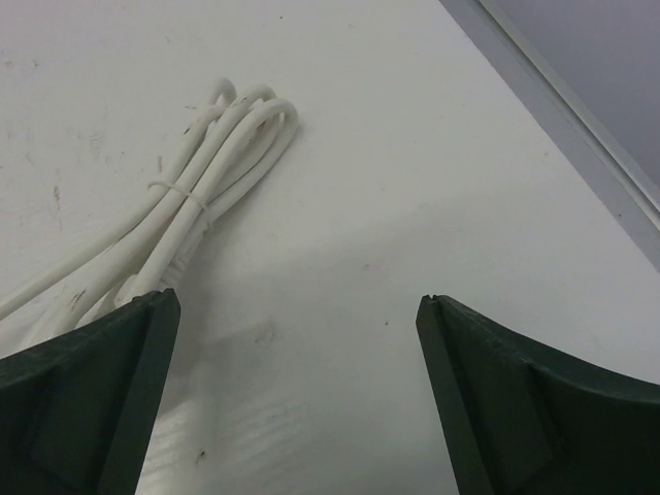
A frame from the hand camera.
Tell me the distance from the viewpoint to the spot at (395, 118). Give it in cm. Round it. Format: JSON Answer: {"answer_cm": 25}
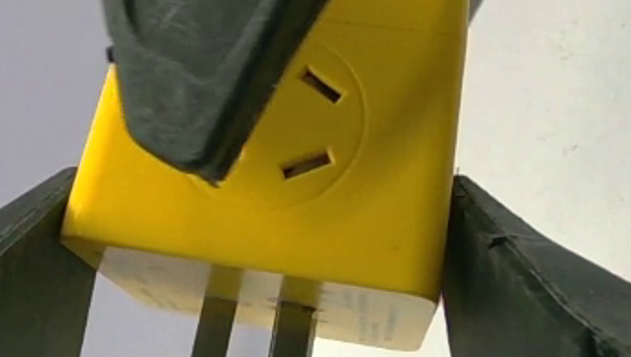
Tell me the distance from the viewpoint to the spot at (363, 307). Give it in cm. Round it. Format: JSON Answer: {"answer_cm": 12}
